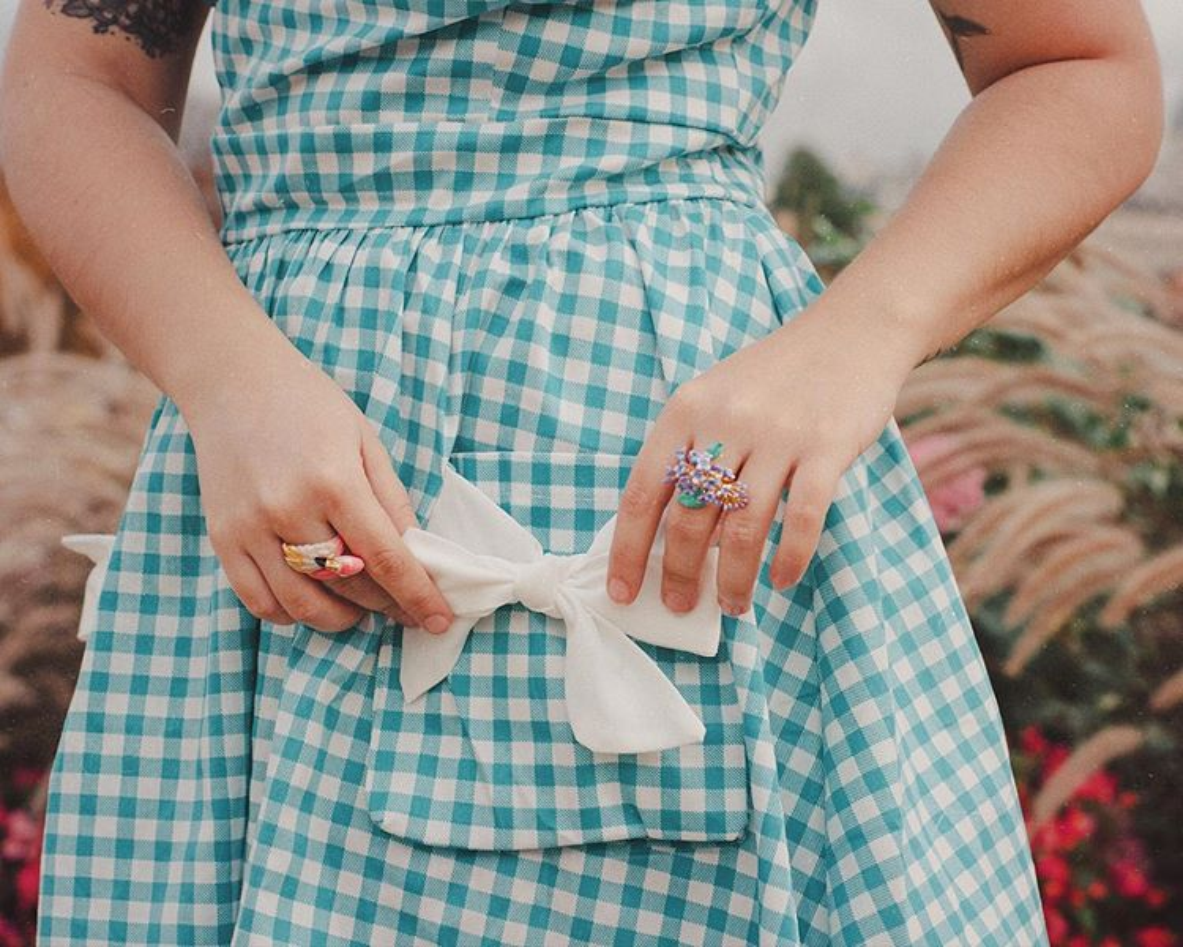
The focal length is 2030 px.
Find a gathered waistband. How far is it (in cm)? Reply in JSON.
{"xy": [467, 172], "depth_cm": 109.7}
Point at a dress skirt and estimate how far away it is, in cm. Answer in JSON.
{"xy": [488, 750], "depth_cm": 100.9}
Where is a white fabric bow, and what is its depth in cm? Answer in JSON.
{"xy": [573, 597], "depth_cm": 100.7}
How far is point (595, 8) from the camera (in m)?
1.090
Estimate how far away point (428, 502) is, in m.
1.046
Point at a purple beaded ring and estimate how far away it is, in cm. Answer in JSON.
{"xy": [705, 480], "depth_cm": 96.2}
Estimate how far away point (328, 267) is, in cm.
110.9
